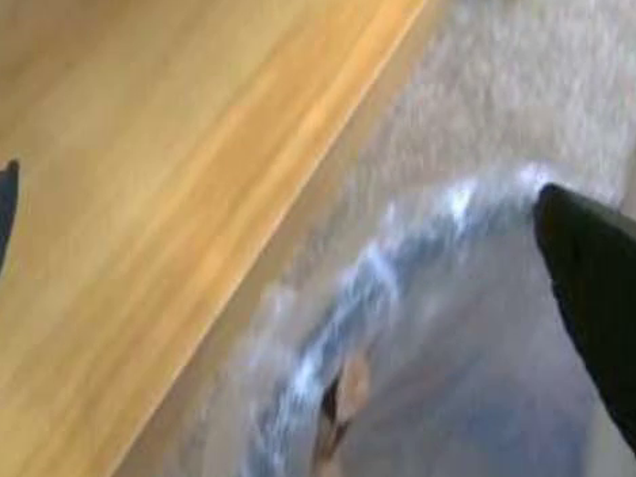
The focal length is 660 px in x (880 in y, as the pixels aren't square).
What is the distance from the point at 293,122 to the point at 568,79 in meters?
0.36

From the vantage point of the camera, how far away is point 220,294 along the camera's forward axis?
0.36 meters

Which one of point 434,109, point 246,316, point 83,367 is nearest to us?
point 83,367

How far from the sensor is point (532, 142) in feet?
1.94

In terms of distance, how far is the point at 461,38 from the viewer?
2.052 ft

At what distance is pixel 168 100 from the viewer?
0.40 metres

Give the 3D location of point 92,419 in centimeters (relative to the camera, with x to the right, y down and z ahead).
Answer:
(-11.1, 6.7, 31.5)

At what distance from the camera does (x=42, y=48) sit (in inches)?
15.34

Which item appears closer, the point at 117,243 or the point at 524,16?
the point at 117,243

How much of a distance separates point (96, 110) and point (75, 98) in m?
0.01

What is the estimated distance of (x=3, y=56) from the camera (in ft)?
1.25

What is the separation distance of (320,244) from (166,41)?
0.16 metres

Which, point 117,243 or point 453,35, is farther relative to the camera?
point 453,35

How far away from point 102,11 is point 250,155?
4.88 inches

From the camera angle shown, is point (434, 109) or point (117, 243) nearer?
point (117, 243)

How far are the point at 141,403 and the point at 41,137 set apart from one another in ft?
0.44

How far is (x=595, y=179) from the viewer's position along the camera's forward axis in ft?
2.06

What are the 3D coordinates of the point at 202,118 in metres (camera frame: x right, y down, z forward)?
(-0.071, -0.055, 0.397)

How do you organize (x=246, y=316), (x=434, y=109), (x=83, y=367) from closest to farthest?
(x=83, y=367), (x=246, y=316), (x=434, y=109)

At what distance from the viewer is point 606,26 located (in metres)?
0.73

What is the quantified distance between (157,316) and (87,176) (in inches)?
3.02

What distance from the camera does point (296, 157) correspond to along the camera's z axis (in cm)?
40.2

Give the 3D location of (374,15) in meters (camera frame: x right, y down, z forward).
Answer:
(0.038, -0.116, 0.464)
